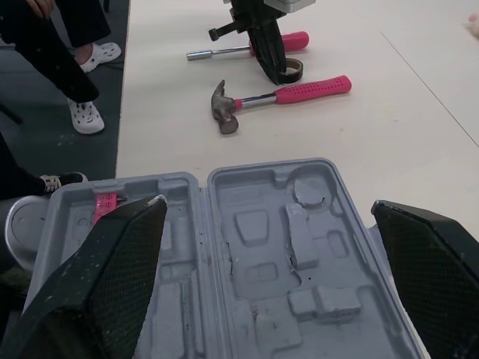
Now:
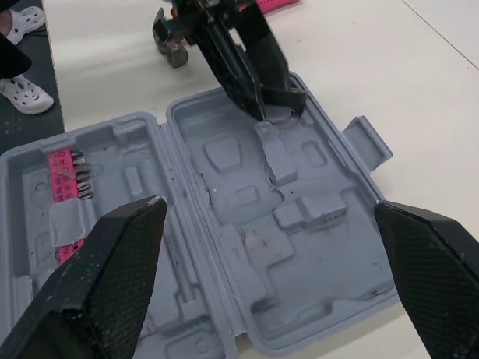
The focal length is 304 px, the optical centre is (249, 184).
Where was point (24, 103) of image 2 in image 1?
[79, 122]
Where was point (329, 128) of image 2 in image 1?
[355, 221]
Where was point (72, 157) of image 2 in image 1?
[117, 201]
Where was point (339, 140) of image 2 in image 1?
[363, 236]
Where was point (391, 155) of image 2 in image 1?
hidden
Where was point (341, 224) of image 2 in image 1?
[353, 322]
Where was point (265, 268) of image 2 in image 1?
[271, 352]
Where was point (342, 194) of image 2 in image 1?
[358, 291]
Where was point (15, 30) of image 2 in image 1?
[92, 60]
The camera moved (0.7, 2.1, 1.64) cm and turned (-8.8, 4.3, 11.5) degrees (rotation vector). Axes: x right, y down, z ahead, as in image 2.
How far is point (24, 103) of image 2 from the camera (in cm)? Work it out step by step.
Same point in image 1: (79, 122)
Lens distortion: small
Corrected for the turn = (79, 122) rotated by (8.8, -4.3, -11.5) degrees = (26, 109)
Shift in y = 109 - 103 = 6 px, too small to triangulate
Depth by eye ≈ 103.6 cm
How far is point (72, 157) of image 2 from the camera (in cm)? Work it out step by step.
Same point in image 1: (117, 201)
Lens distortion: small
Corrected for the turn = (117, 201) rotated by (8.8, -4.3, -11.5) degrees = (91, 184)
Shift in y = 184 - 157 = 27 px
Pixels from centre = 184 - 184 = 0 px
Depth = (focal length * move down - pixels from centre * move ahead) / shift = (304 * 2.1 - 0 * 1.64) / 27 = (638.4 - 0) / 27 = 638.4 / 27 = 23.6 cm
